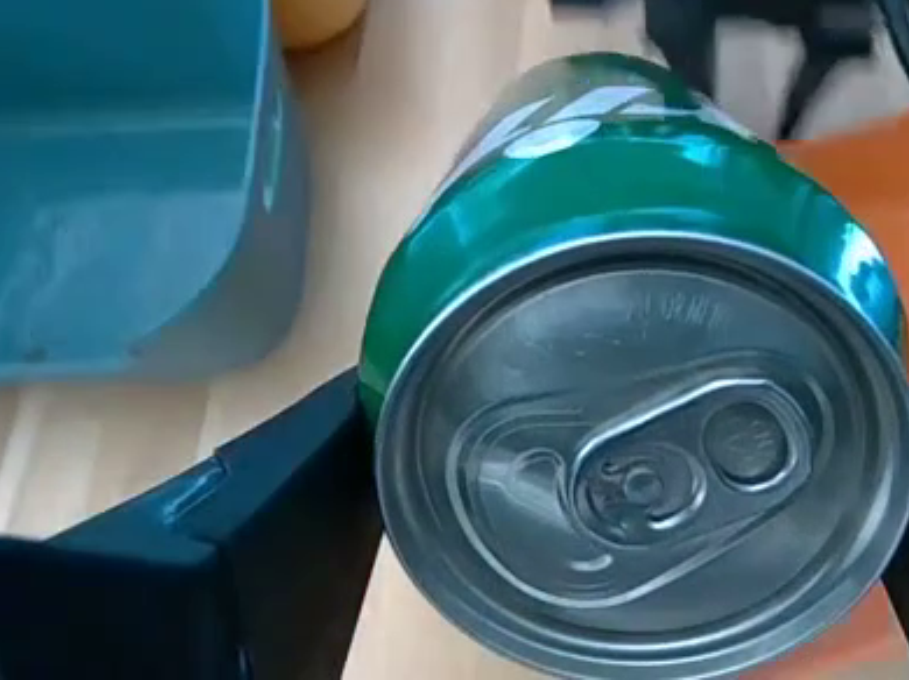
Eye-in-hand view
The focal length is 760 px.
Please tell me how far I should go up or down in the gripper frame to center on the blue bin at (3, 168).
Go 3.3 cm down.
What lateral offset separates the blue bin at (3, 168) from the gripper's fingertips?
Just about 29.6 cm left.
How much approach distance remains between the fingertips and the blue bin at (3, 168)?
Still 30.8 cm.
